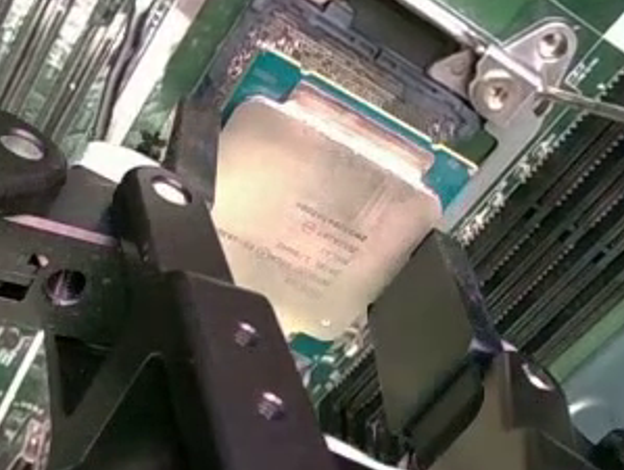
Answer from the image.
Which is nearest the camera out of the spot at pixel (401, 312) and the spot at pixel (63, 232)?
The spot at pixel (63, 232).
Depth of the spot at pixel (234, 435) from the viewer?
72 mm.
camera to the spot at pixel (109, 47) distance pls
159 mm.
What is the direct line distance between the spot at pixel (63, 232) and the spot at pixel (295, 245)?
59 mm.
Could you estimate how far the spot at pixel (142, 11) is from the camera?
156 mm.
